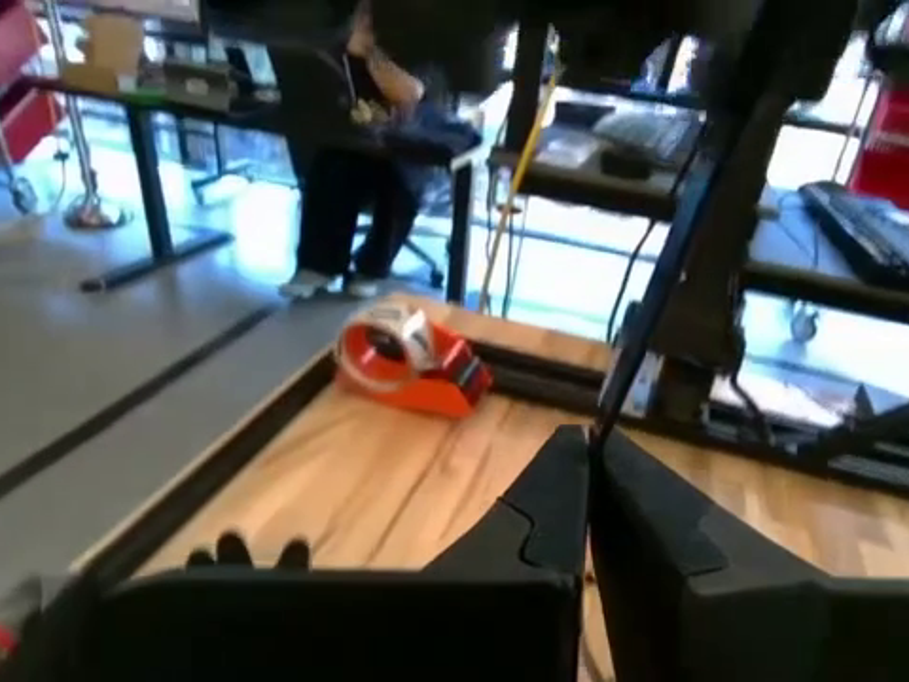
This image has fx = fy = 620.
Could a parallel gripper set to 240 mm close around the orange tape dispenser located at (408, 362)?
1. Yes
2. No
1.
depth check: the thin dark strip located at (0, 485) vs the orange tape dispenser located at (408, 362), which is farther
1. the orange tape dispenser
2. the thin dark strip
2.
